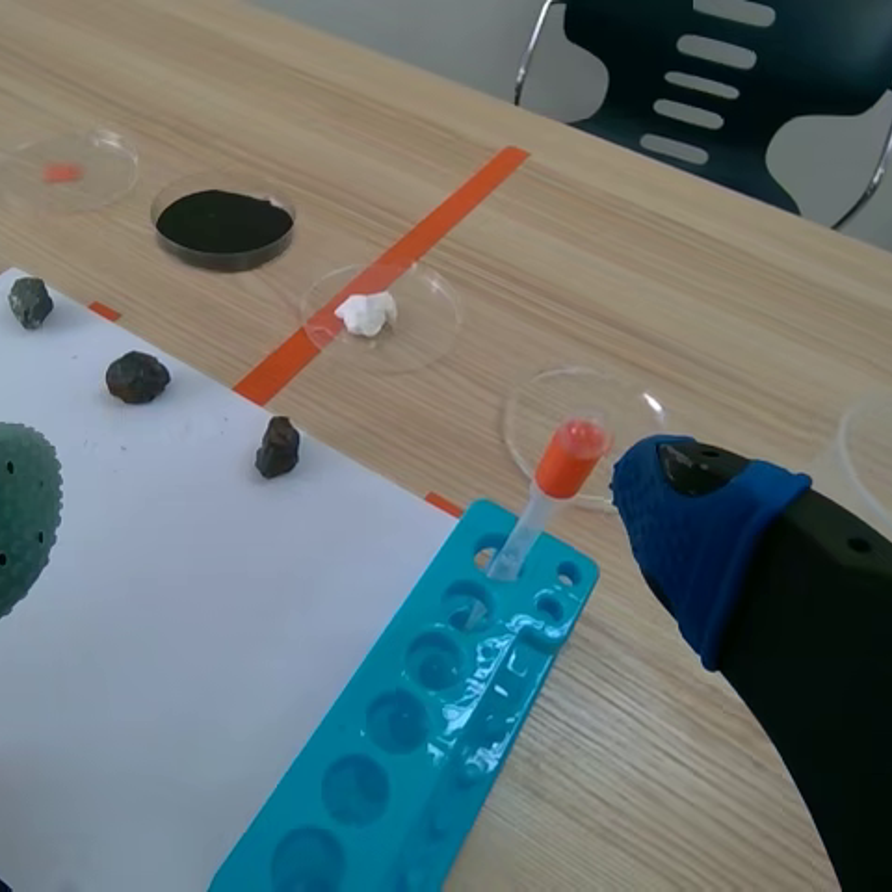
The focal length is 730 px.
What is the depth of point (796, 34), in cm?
97.9
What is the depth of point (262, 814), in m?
0.194
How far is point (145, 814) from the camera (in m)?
0.251
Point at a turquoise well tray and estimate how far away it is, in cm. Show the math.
Position in the image: (396, 716)
Edge pixels: (345, 687), (491, 788)
Size in the image = sqrt((491 - 345)^2 + (788 - 687)^2) = 178 px
Actual size: about 5.2 cm
Distance from the camera = focal length * actual size / size in the image = 730 * 5.2 / 178 = 21.3 cm
